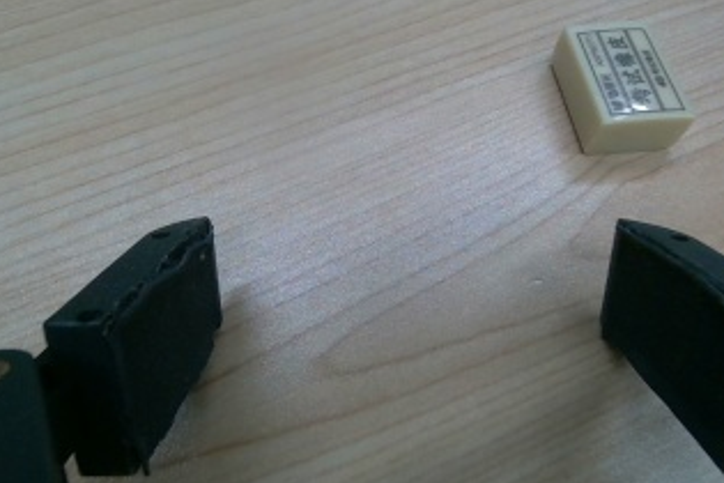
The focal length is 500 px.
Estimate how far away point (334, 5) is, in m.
0.149
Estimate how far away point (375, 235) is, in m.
0.113
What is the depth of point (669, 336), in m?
0.075
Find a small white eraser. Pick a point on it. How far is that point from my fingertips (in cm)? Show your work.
Where the fingertips would meet: at (405, 251), depth ≈ 11.4 cm
Small white eraser: at (633, 116), depth ≈ 11.2 cm
Ahead = object depth - fingertip depth = 11.2 - 11.4 = -0.2 cm
Right of the fingertips ≈ 5.1 cm
Down from the fingertips ≈ -3.1 cm
Distance = sqrt(ahead^2 + right^2 + down^2) = sqrt((-0.2)^2 + 5.1^2 + (-3.1)^2) = 6.0 cm
